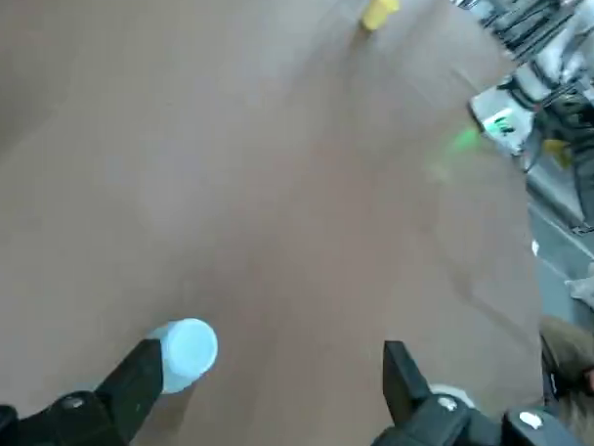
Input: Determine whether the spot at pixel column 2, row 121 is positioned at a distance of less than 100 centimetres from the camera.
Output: Yes.
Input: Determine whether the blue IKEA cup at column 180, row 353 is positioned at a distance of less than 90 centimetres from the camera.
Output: Yes.
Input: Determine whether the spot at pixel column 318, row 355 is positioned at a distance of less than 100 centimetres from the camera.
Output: Yes.
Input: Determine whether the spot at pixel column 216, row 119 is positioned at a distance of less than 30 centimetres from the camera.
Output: No.
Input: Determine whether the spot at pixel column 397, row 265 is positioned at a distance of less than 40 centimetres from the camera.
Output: No.
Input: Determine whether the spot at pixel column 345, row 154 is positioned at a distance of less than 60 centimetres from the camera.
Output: No.
